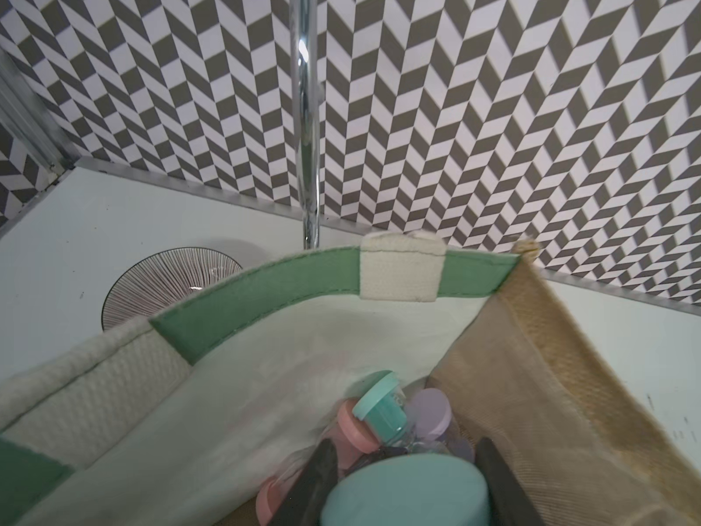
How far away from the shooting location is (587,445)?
12.8 centimetres

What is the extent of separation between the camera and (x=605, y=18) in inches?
9.29

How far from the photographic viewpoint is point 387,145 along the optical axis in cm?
37.3

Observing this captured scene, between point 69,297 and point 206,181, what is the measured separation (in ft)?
0.68

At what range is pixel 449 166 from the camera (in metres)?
0.37

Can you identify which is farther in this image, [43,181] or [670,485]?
[43,181]

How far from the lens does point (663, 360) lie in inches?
15.35

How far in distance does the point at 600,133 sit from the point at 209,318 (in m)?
0.40

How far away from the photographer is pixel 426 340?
202mm

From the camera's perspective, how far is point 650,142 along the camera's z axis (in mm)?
292

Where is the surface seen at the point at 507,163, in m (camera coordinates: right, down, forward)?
(0.195, -0.115, 0.350)

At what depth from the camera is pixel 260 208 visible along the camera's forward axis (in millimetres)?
455

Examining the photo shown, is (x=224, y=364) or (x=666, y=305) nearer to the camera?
(x=224, y=364)

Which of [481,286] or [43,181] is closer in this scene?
[481,286]

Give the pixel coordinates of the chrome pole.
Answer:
(307, 136)

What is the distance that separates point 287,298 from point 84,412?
0.241ft

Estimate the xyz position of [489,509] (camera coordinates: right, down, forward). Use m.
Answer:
(0.033, 0.054, 0.064)

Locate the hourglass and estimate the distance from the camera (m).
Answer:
[404, 491], 0.070 m

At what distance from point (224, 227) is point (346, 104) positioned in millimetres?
224
